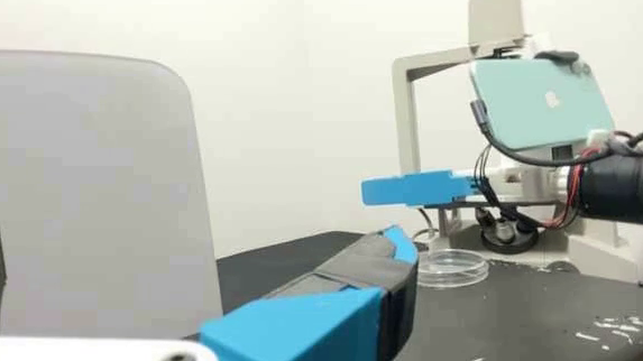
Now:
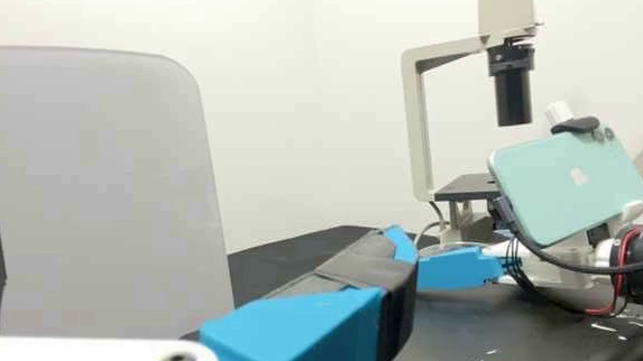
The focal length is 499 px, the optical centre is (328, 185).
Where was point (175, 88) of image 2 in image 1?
[167, 93]
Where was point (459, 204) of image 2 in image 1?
[448, 212]
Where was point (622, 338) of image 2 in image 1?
[605, 347]
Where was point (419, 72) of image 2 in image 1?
[409, 80]
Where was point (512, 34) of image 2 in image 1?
[501, 45]
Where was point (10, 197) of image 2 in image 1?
out of view
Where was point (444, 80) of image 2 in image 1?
[435, 89]
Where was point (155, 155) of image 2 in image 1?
[145, 160]
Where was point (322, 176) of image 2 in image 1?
[313, 182]
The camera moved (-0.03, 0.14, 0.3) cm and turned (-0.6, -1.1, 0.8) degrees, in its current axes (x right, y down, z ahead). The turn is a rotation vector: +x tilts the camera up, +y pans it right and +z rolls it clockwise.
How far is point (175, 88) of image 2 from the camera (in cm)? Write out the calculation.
In image 1: (167, 93)
Lens distortion: small
Corrected for the turn = (167, 93) rotated by (0.6, 1.1, -0.8) degrees = (176, 90)
Shift in y = 90 - 88 = 2 px, too small to triangulate
Depth ≈ 43.9 cm
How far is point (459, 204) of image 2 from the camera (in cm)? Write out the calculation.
In image 1: (448, 212)
Lens distortion: small
Corrected for the turn = (448, 212) rotated by (0.6, 1.1, -0.8) degrees = (458, 205)
Shift in x = 458 - 459 = -1 px, too small to triangulate
Depth ≈ 68.6 cm
